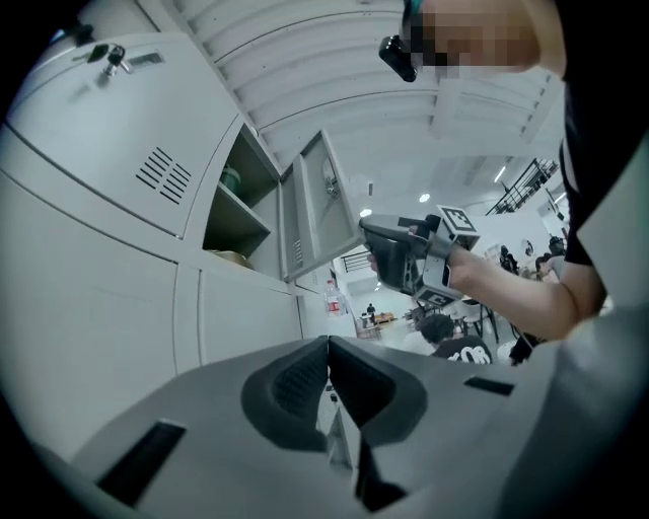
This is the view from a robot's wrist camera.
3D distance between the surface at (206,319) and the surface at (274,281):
18.9 centimeters
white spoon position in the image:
No white spoon in this image
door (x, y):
(330,202)
